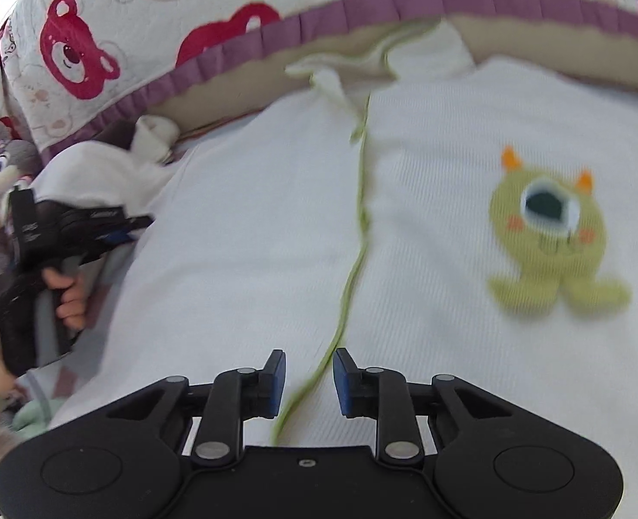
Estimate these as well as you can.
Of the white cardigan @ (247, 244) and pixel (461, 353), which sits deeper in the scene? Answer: Of the white cardigan @ (247, 244) and pixel (461, 353), the one sitting further away is the white cardigan @ (247, 244).
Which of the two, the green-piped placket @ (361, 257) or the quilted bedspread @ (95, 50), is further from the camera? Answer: Of the green-piped placket @ (361, 257) and the quilted bedspread @ (95, 50), the more remote from the camera is the quilted bedspread.
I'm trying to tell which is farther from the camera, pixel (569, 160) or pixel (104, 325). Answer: When pixel (569, 160) and pixel (104, 325) are compared by camera distance, the farther is pixel (104, 325).
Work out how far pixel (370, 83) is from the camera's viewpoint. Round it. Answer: In this image, the depth of pixel (370, 83) is roughly 36 cm.
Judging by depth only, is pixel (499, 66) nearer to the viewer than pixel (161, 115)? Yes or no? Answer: Yes.
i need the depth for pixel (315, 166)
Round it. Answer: The depth of pixel (315, 166) is 34 cm.
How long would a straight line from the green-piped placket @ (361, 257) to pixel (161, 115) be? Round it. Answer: In the real scene, the green-piped placket @ (361, 257) and pixel (161, 115) are separated by 47 cm, point to point.
